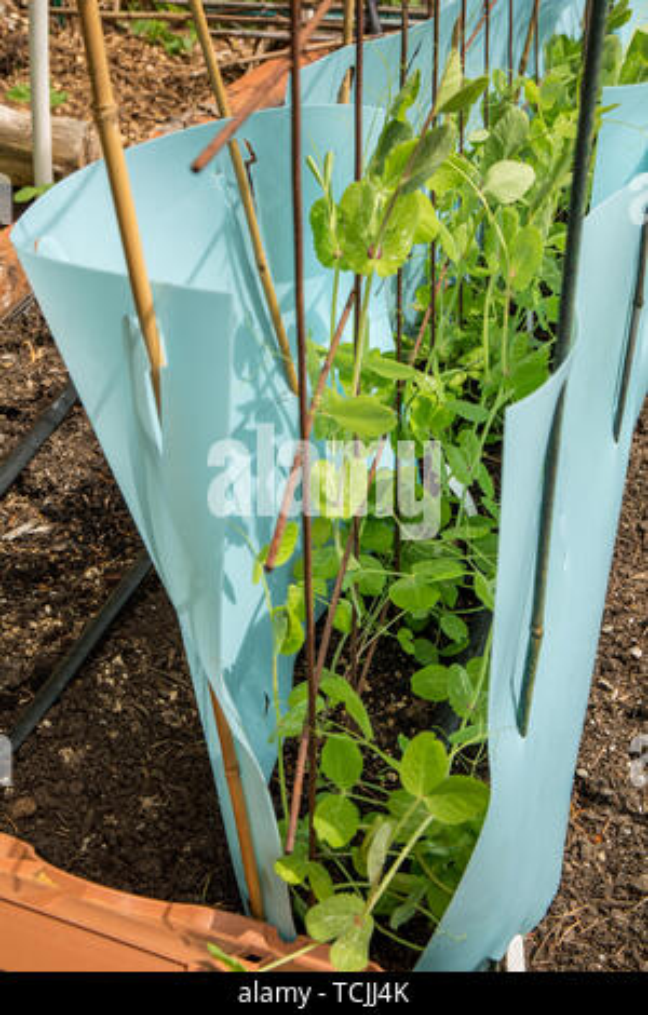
farther from camera: the pea leaf at (396, 236) or the spot at pixel (199, 335)?
Checking the pea leaf at (396, 236) against the spot at pixel (199, 335), the farther from the camera turns out to be the pea leaf at (396, 236).
Is the plant stem at (361, 335) out past 110 inches from the camera? (yes/no)
No.
If you stretched a string from the thin metal rod at (320, 666) straight to the plant stem at (361, 335), how long would it be? I need it in inches.
Measured in 3D, the distance from the thin metal rod at (320, 666) to the plant stem at (361, 335) is 9.8 inches.
Measure how much further back the spot at pixel (113, 670) is relative to the spot at pixel (452, 834). I need it in inches.
Depth-wise, the spot at pixel (113, 670) exceeds the spot at pixel (452, 834) by 11.2 inches.
Compute the depth of the thin metal rod at (320, 666) in camera coordinates. I need it in inches.
The depth of the thin metal rod at (320, 666) is 43.9 inches.
How far is the spot at pixel (3, 715) from where the picture was taken? I need it in inches.
Looking through the camera, the spot at pixel (3, 715) is about 57.6 inches away.
What's the straight distance from the spot at pixel (3, 715) over to the pea leaf at (396, 236)? I need it in inches.
The vector from the spot at pixel (3, 715) to the pea leaf at (396, 236) has a length of 25.3 inches.
